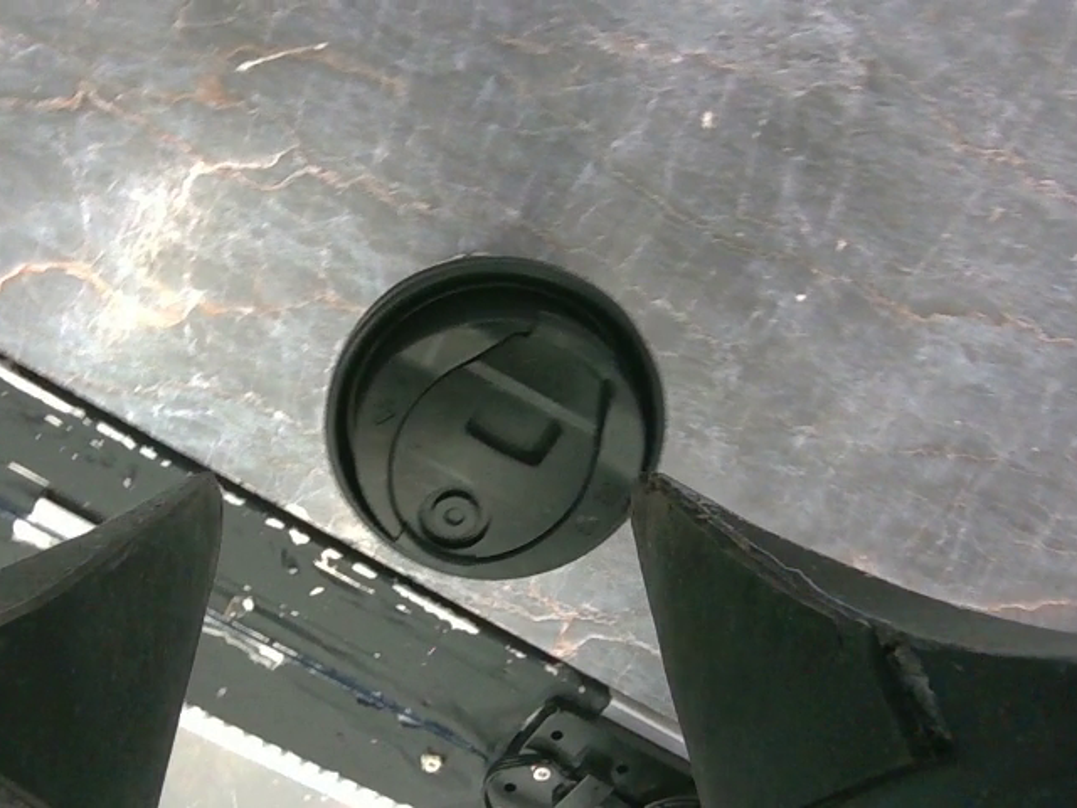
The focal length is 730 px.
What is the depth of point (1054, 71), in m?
0.259
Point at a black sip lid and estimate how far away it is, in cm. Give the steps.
Location: (497, 394)
Edges: (412, 556), (575, 277)
Size in pixels = sqrt((575 - 412)^2 + (556 - 277)^2) = 323 px
Physical size ≈ 8.1 cm
Depth = focal length * physical size / size in pixels = 730 * 8.1 / 323 = 18.3 cm
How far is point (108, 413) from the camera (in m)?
0.309
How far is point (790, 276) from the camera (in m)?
0.285
